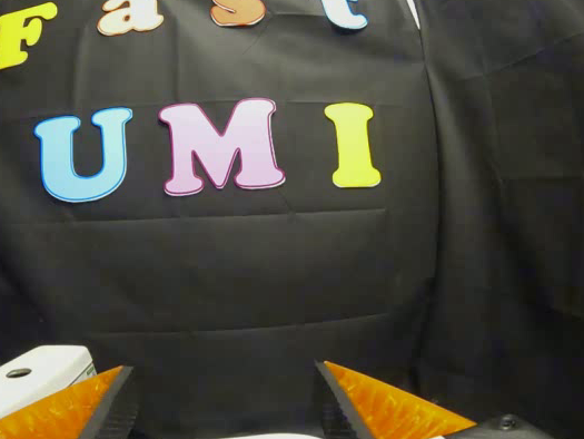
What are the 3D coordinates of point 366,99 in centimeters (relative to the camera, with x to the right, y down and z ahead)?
(25.4, -44.0, 111.5)

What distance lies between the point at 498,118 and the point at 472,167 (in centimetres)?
19.4

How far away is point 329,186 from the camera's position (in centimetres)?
104.9

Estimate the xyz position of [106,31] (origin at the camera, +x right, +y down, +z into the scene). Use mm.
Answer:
(-616, -769, 998)

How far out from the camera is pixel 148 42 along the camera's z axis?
1.02 m

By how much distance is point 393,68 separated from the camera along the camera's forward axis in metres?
1.15

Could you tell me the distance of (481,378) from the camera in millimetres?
873

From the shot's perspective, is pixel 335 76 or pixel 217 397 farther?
pixel 335 76

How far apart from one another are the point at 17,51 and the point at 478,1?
1611 millimetres

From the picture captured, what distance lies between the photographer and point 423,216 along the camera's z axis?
1.10 m

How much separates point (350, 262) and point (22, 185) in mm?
1007

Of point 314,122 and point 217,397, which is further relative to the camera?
point 314,122

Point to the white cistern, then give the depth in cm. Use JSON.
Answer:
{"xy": [16, 384], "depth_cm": 35.9}

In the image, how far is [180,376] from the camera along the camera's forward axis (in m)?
0.91

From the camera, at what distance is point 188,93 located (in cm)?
101.9

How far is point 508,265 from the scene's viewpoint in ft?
2.85

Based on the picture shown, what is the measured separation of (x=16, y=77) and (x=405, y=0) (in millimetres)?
1522

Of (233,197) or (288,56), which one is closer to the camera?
(233,197)
